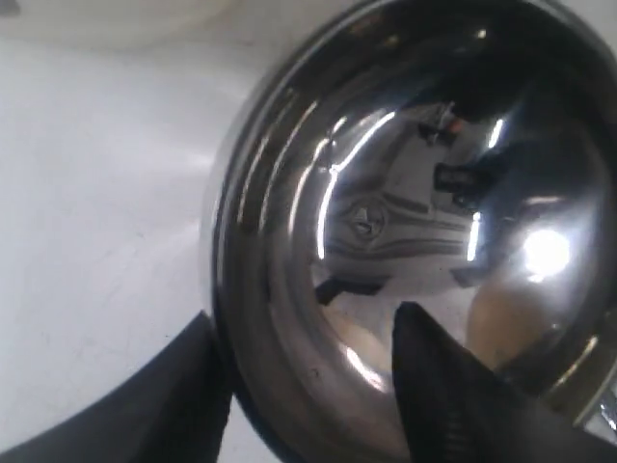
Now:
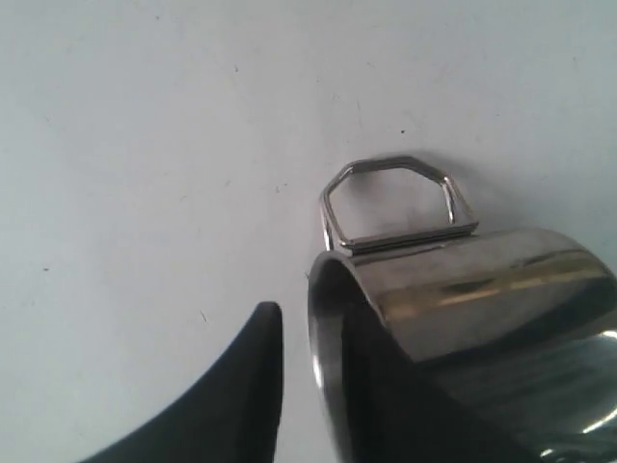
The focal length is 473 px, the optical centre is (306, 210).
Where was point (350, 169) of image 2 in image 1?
out of view
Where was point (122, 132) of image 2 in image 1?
out of view
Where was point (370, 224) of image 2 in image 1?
out of view
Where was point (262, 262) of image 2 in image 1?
out of view
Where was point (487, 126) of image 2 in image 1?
out of view
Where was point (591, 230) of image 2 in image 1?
out of view
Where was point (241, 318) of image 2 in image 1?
on the gripper
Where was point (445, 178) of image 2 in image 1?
out of view
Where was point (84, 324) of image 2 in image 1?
out of view
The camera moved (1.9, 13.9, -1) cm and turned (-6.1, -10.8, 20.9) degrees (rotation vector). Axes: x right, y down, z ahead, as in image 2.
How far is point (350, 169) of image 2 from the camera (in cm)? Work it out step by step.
Match in image 1: out of view, so can't triangulate
Depth ≈ 18.6 cm
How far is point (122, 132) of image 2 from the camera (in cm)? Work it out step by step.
Match in image 1: out of view, so can't triangulate
Depth ≈ 16.6 cm
